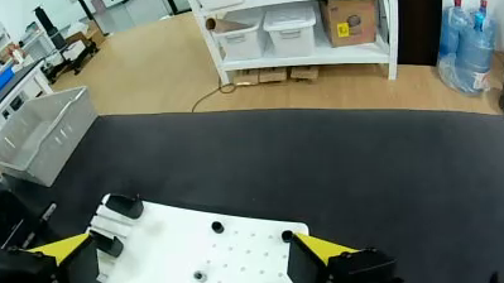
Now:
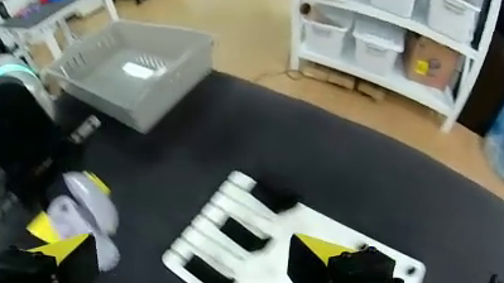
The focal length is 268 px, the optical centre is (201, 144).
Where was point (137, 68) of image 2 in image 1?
hidden
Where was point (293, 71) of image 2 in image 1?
[225, 86]
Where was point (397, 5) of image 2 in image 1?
out of view
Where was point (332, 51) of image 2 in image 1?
[253, 52]
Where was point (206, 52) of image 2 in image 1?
[83, 103]
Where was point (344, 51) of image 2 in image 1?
[265, 47]
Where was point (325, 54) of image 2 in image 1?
[247, 58]
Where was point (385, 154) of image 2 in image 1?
[244, 129]
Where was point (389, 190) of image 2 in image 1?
[248, 161]
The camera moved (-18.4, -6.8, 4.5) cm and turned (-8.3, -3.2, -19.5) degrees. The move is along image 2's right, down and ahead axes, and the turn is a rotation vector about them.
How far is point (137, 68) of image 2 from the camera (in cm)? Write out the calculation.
Same point in image 1: hidden, so can't triangulate
Depth: about 60.1 cm
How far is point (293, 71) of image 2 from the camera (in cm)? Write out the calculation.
Same point in image 1: (225, 86)
Lens distortion: too large to triangulate
Depth: about 169.3 cm
